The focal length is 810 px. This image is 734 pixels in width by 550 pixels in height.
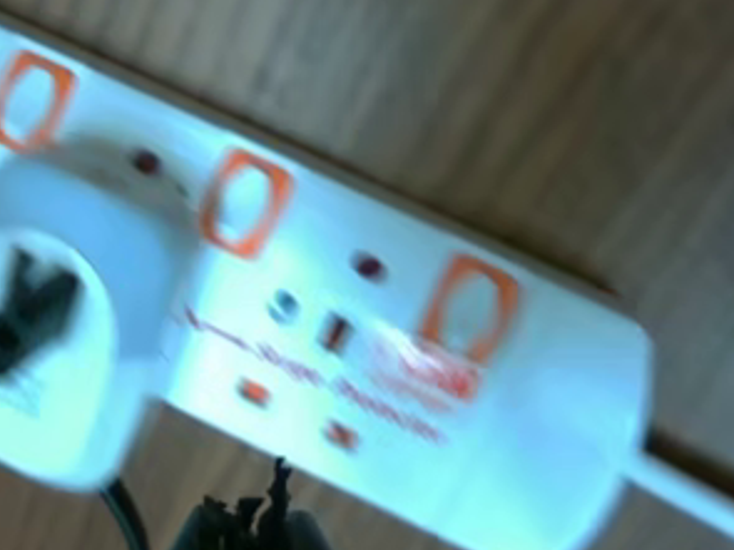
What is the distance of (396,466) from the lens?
0.191 metres

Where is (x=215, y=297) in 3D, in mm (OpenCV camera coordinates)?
(-35, 5, 181)

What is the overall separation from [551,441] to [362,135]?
3.23 inches

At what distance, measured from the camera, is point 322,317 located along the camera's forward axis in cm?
18.2

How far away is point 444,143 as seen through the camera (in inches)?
7.62

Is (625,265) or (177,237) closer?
(177,237)

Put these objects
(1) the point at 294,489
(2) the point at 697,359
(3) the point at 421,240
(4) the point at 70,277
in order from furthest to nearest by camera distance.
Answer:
(1) the point at 294,489, (2) the point at 697,359, (3) the point at 421,240, (4) the point at 70,277

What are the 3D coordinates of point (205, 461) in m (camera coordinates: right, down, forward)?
(-0.046, 0.052, 0.224)

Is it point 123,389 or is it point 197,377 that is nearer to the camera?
point 123,389

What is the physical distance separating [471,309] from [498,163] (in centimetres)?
3.7

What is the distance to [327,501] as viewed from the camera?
8.86 inches

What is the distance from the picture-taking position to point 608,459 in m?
0.185

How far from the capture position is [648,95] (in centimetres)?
18.7

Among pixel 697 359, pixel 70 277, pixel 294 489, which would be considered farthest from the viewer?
pixel 294 489

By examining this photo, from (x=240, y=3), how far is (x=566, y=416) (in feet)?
0.394

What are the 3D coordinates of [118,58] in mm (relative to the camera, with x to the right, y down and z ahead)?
(-62, -54, 194)

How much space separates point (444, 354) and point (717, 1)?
0.314ft

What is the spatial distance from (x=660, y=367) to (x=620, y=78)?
70 mm

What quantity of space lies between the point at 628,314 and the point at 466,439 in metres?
0.045

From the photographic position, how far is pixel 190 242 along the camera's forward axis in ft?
0.555

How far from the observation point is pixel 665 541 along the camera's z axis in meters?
0.217

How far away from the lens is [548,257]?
0.653 ft
